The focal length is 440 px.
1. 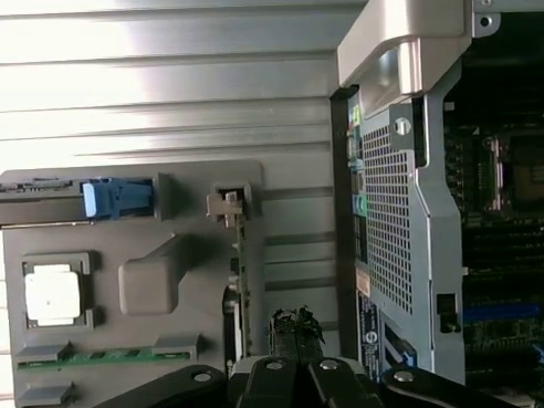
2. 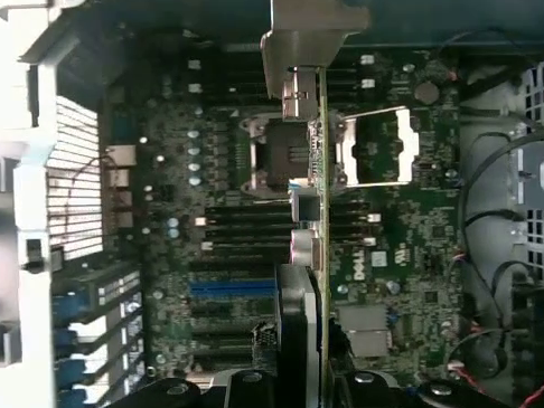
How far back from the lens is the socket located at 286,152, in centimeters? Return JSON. {"result_cm": 39.0}
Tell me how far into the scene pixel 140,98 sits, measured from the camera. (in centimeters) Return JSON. {"result_cm": 39.4}
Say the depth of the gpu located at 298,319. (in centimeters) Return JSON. {"result_cm": 12.9}
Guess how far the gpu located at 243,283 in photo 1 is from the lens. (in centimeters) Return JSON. {"result_cm": 30.6}
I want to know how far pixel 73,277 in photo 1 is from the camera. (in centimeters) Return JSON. {"result_cm": 35.2}
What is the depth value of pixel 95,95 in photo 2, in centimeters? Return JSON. {"result_cm": 34.1}
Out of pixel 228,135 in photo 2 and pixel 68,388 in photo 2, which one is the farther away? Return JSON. {"result": "pixel 228,135 in photo 2"}
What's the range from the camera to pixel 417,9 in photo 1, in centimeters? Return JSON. {"result_cm": 21.1}
